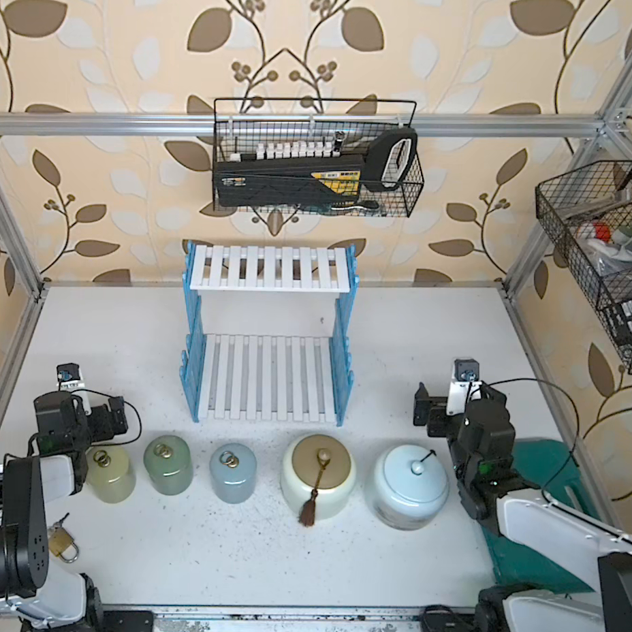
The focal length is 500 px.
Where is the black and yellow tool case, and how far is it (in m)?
(387, 165), 0.884 m
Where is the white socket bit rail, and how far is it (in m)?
(265, 152), 0.845 m
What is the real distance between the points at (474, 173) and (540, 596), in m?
0.778
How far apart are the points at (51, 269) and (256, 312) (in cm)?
52.0
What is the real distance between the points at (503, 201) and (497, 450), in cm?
64.8
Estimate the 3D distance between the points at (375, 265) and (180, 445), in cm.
66.2
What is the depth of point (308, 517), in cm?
82.7
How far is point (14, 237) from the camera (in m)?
1.142
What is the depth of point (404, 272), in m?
1.232
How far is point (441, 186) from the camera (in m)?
1.054
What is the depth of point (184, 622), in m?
0.775
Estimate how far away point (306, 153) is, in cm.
85.3
